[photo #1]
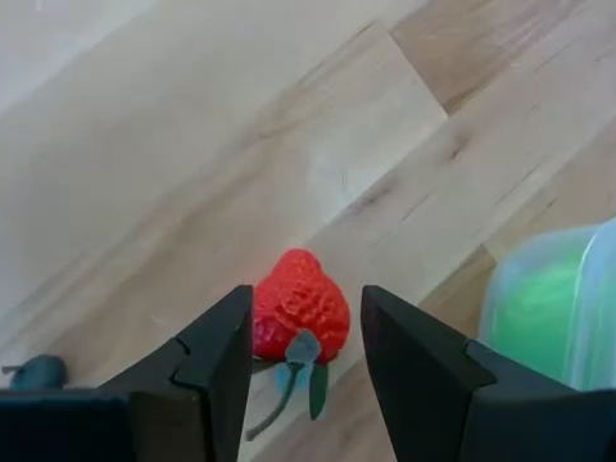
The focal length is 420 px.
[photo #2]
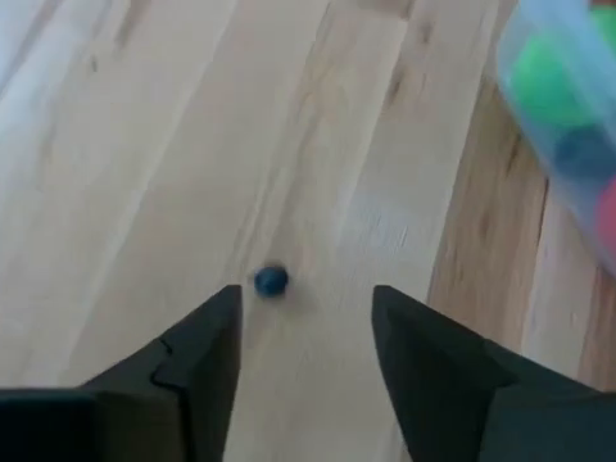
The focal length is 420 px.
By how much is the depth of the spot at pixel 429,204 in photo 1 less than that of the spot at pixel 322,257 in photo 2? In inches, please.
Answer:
1.3 in
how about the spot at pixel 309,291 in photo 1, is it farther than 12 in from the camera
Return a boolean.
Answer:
false
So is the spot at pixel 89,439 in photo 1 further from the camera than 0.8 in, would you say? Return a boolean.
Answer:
true
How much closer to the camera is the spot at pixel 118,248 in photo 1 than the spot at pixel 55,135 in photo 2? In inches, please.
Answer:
2.8 in
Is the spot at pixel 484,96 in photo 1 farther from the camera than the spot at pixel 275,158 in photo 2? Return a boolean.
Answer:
false
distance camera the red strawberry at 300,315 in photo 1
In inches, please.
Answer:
4.8 in
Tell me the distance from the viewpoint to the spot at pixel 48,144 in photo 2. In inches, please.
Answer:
7.8 in
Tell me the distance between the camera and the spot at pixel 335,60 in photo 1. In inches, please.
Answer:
5.9 in
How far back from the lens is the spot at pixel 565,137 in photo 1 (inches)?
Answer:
6.8 in
